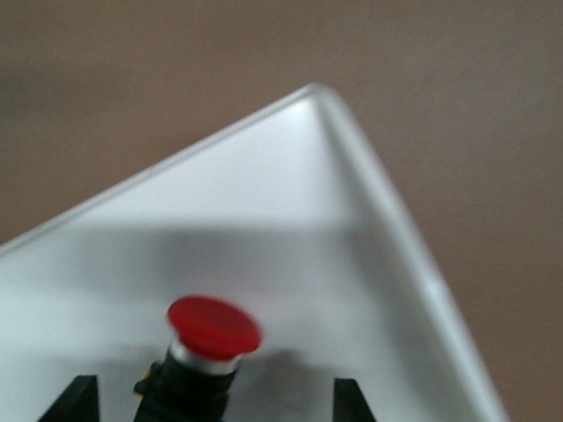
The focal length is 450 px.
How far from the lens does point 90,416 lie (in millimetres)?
138

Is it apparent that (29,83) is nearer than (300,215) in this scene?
No

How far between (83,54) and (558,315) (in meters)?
0.400

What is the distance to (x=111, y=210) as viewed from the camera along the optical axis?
19.7 centimetres

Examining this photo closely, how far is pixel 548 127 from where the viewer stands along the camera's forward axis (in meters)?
0.319

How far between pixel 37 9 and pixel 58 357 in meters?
0.269

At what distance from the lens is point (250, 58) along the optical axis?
1.081 ft

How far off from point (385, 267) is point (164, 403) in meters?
0.108

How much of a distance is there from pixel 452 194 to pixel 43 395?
0.942 ft

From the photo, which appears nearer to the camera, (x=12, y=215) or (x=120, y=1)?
(x=120, y=1)

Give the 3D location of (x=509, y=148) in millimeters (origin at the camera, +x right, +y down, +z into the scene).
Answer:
(157, -43, 322)

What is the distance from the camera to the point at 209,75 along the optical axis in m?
0.333

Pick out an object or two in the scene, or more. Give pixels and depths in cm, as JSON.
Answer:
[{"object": "drawer floor", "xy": [339, 262], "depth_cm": 19.9}, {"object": "red button", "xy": [204, 358], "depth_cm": 17.1}]

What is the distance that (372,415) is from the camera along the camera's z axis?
0.410 ft

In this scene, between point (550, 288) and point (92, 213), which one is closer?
point (92, 213)

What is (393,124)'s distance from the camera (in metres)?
0.326

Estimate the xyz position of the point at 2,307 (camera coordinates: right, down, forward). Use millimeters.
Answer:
(-136, 47, 209)

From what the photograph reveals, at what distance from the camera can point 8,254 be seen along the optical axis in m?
0.203
